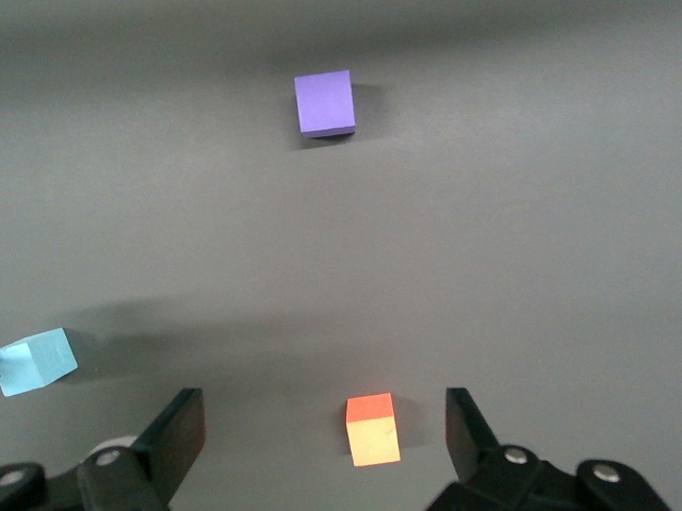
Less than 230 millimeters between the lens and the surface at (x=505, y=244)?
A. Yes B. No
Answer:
B
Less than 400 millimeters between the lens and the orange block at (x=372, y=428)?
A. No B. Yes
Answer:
A
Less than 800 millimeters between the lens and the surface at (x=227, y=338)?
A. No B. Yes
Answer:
B
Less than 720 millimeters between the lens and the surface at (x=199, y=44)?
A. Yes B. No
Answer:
A
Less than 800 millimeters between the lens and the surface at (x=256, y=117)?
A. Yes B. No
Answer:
A
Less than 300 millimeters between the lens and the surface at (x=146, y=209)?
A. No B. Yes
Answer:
A
